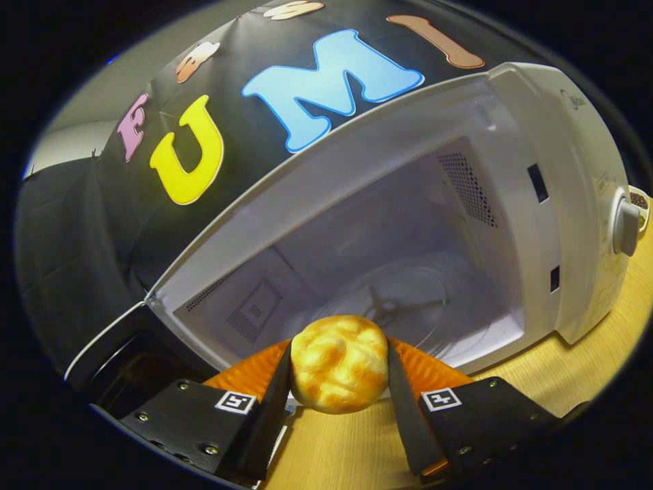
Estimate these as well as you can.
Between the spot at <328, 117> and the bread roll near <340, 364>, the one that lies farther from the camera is the spot at <328, 117>.
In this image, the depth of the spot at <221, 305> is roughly 9.5 in.
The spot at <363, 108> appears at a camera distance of 14.2 in.
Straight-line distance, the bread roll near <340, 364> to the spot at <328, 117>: 18.5 in.
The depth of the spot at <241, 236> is 4.7 in.
